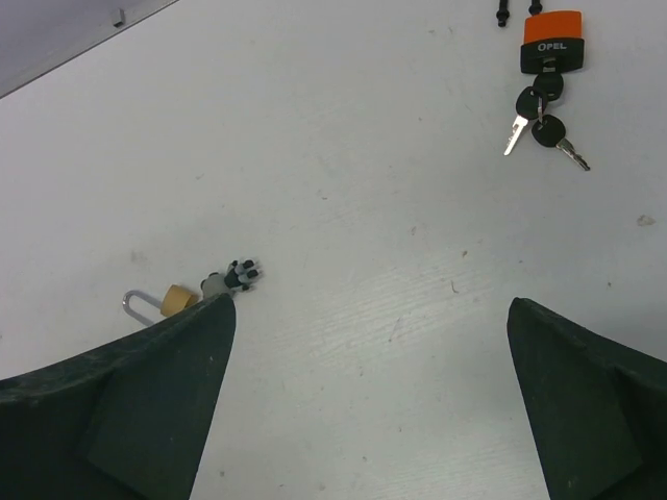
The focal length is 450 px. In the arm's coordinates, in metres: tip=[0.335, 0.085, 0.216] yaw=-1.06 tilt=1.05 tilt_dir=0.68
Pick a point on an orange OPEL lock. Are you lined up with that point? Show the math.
Orange OPEL lock: pixel (551, 42)
Where the gripper would land if it went straight down: (454, 312)
Error right in the image ≈ 0.082 m
Error up in the image ≈ 0.202 m
Image right, in the arm's axes = (cos(yaw), sin(yaw)) = (cos(-1.06), sin(-1.06)) = (0.489, -0.872)
Image up, in the arm's axes = (-sin(yaw), cos(yaw)) = (0.872, 0.489)
Move = error right * image right + error up * image up = 0.082 * (0.489, -0.872) + 0.202 * (0.872, 0.489) = (0.216, 0.027) m
Target = tip + move = (0.335, 0.085) + (0.216, 0.027) = (0.551, 0.112) m
Distance to move = sqrt(0.216^2 + 0.027^2) = 0.218 m
Lined up (within 0.02 m)? 0.218 >= 0.02, so no
